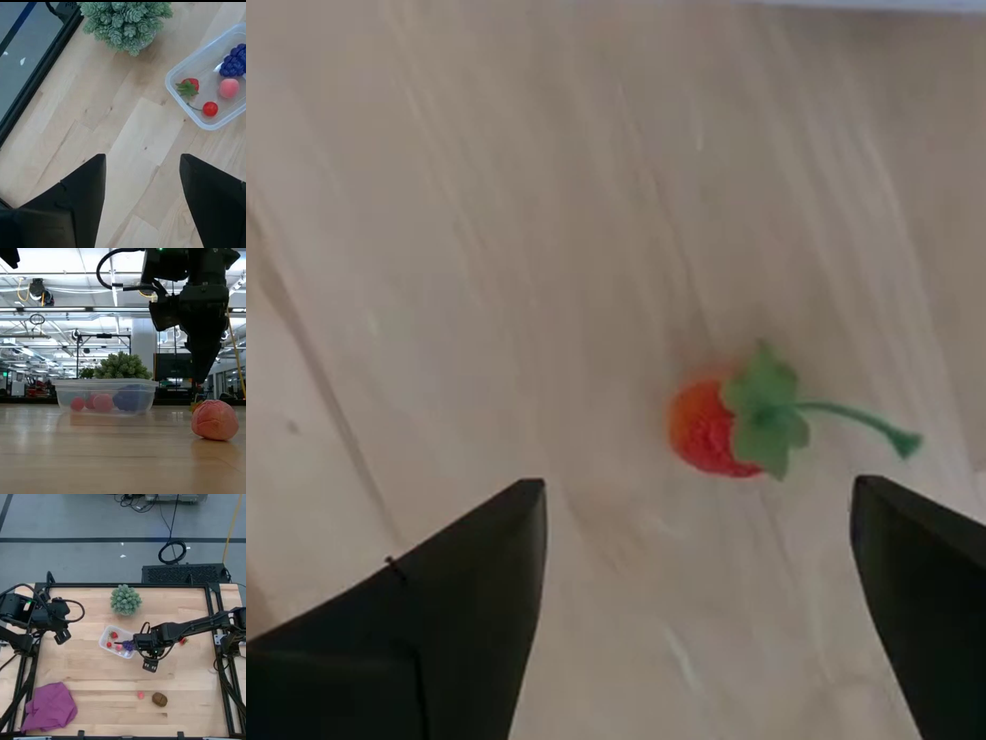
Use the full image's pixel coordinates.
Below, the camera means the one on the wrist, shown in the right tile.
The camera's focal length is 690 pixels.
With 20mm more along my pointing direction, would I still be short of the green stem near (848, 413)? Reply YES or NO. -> YES
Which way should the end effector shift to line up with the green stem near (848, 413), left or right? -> right
